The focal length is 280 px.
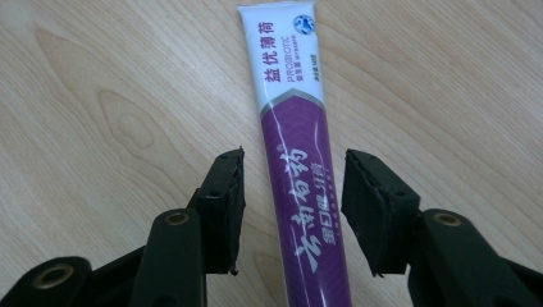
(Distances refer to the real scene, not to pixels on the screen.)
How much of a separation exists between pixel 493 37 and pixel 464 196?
101mm

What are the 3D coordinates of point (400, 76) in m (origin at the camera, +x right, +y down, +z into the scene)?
(0.076, -0.046, 0.164)

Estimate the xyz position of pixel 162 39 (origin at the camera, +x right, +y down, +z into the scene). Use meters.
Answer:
(-0.065, -0.068, 0.165)

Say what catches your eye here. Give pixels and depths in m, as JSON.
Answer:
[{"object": "toothpaste tube", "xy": [295, 159], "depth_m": 0.130}]

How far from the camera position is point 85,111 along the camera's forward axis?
155 mm

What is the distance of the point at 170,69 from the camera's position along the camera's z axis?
162 mm

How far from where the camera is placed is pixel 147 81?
16.0 centimetres

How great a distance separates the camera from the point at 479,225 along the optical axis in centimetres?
14.9

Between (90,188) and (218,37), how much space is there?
11.1cm

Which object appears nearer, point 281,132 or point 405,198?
point 405,198

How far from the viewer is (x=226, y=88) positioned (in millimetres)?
160

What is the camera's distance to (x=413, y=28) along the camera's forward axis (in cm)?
17.0

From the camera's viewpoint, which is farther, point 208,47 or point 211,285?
point 208,47

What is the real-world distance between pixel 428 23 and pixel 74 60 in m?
0.213

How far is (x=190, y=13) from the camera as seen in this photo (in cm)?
16.9

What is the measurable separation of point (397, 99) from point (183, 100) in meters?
0.123

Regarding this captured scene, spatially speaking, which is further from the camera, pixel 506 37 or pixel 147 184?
pixel 506 37

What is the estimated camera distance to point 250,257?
0.143 m
